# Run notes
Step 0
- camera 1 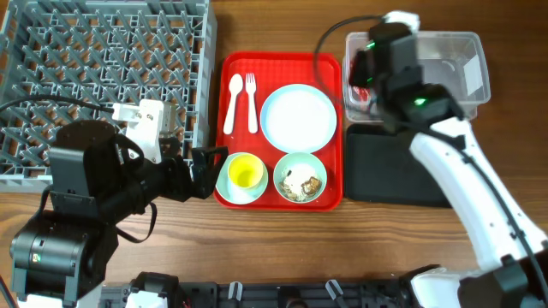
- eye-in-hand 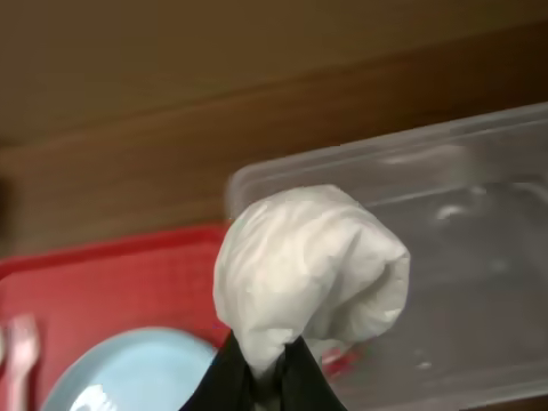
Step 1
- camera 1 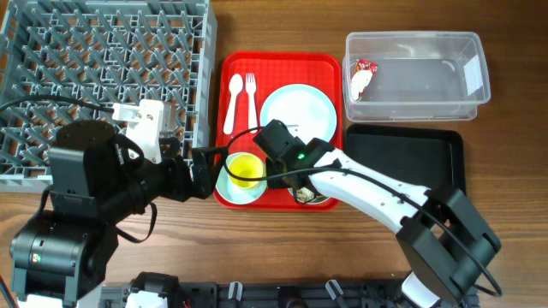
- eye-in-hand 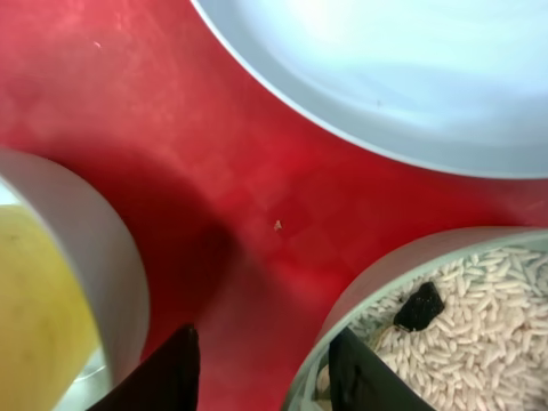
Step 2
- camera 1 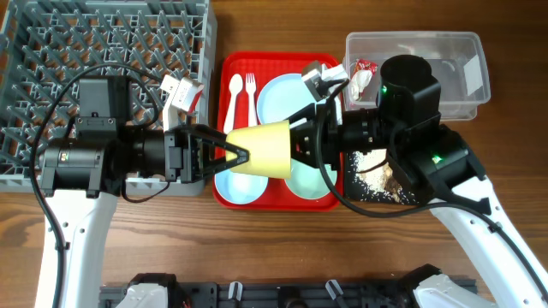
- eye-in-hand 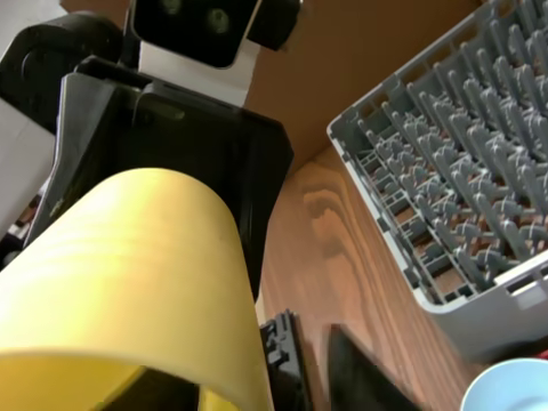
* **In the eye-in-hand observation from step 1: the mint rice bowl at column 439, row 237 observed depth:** 4.5 inches
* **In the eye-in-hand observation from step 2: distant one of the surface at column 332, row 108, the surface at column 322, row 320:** The surface at column 332, row 108
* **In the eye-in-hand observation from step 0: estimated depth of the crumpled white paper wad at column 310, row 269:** 3.0 inches
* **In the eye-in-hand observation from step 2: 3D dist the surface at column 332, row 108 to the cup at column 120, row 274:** 34.2 inches
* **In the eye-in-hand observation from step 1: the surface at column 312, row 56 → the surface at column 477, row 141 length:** 2.1 inches
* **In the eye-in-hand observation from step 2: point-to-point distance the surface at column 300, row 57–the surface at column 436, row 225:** 19.5 inches
